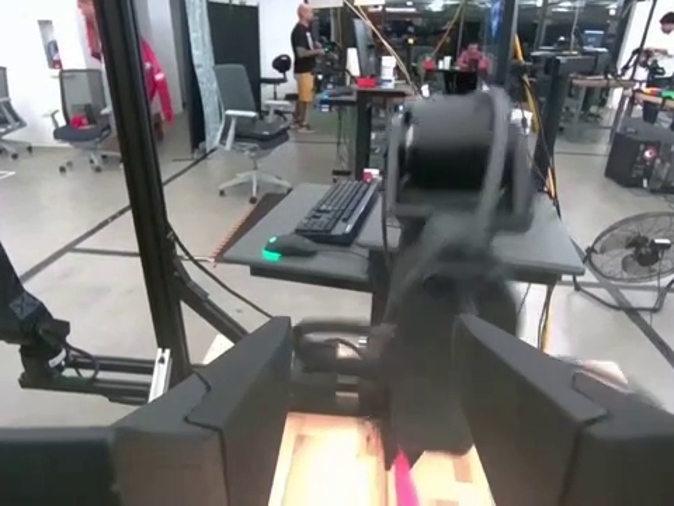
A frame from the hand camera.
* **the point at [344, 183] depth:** 5 feet
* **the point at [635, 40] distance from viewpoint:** 17 feet
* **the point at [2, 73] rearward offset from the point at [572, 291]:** 7 feet
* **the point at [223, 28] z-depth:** 17 feet
